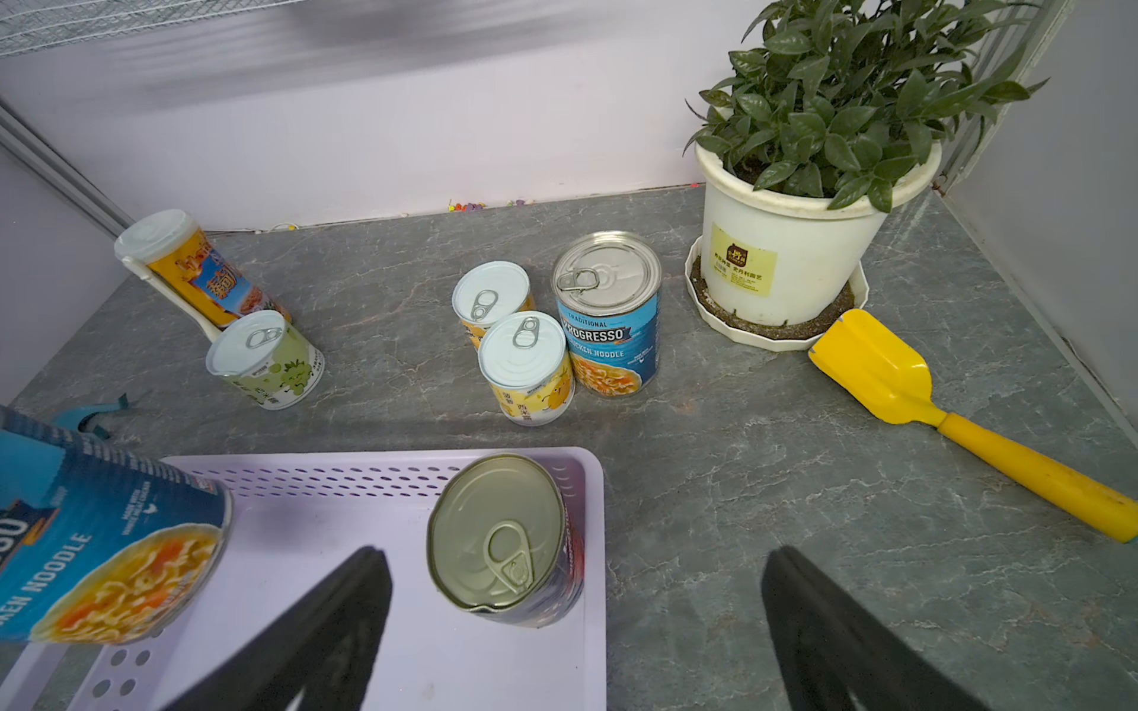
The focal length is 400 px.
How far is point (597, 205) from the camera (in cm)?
52.9
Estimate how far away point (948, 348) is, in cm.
34.7
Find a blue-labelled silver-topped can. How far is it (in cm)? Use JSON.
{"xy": [606, 272], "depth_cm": 30.8}
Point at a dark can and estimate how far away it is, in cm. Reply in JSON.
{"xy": [112, 524], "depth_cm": 18.2}
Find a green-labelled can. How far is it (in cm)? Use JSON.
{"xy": [262, 356], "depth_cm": 37.0}
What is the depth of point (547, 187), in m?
0.550
